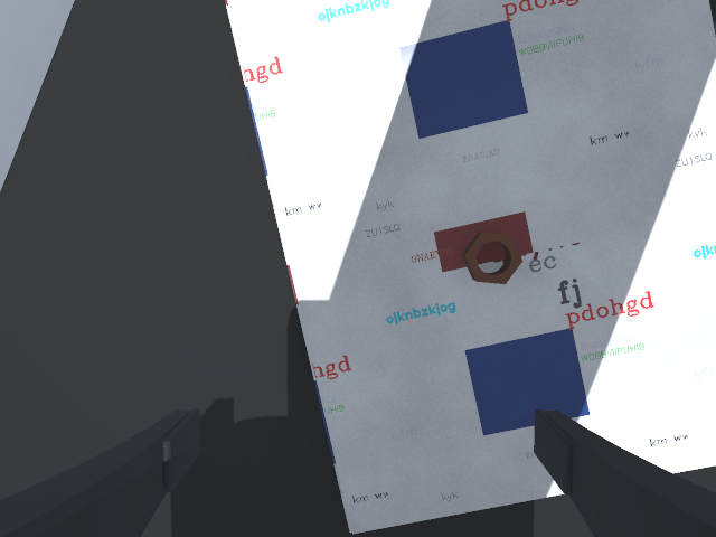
> From the camera, how far is the surface at [506, 30], in inches? Roughly is fine.
The surface at [506, 30] has a depth from the camera of 7 in.
> How far is the surface at [27, 92] from the surface at [376, 294], in inches? Roughly is fine.
A string stretched from the surface at [27, 92] to the surface at [376, 294] would measure 27 in.
> Please report the distance between the lens and the nut near [507, 265]. (Unit: inches) Roughly is fine.
From where the picture was taken, the nut near [507, 265] is about 7 in away.
